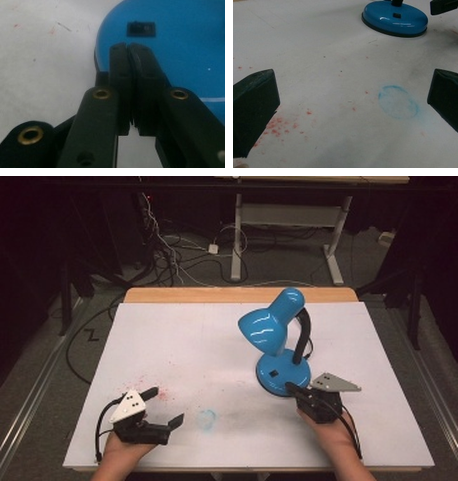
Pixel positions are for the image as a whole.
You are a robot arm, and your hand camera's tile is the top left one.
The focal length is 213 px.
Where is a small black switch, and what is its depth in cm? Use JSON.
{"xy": [141, 28], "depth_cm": 15.9}
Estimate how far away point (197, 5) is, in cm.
17.4
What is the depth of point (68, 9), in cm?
23.3
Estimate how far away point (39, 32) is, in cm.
21.0
